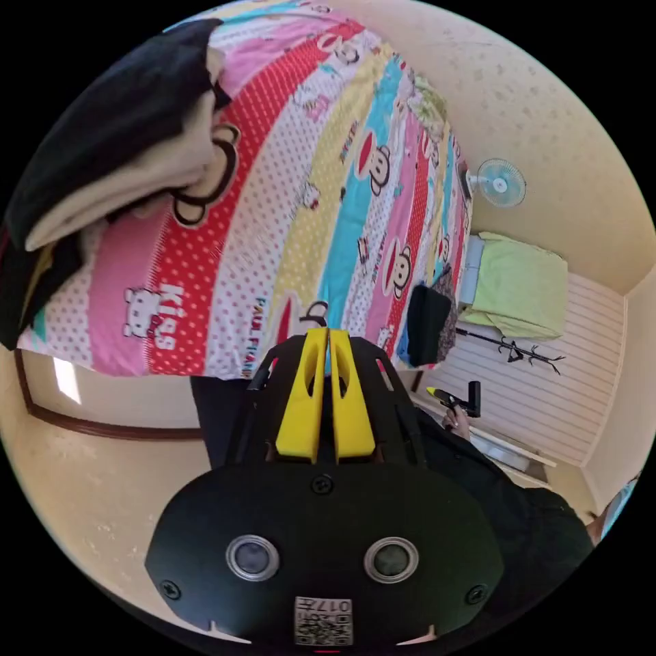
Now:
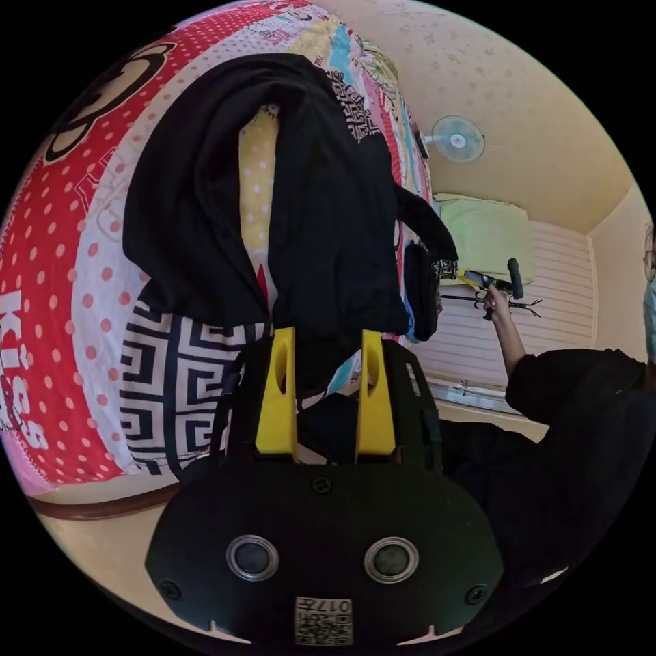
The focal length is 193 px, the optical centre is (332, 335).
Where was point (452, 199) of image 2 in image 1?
[496, 239]
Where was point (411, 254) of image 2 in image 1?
[418, 293]
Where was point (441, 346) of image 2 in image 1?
[457, 382]
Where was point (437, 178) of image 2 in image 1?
[481, 217]
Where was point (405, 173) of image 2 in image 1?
[430, 221]
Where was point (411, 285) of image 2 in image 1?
[412, 319]
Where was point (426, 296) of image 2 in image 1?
[423, 330]
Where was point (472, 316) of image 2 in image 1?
[494, 360]
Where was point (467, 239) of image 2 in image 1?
[502, 282]
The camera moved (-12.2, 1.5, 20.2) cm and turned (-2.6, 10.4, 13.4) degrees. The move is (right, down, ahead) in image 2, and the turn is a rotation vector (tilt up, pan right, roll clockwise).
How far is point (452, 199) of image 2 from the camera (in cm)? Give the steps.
Same point in image 1: (496, 239)
Lens distortion: too large to triangulate
Depth ≈ 177.1 cm
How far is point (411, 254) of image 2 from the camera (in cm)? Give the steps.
Same point in image 1: (418, 293)
Lens distortion: too large to triangulate
Depth ≈ 67.3 cm
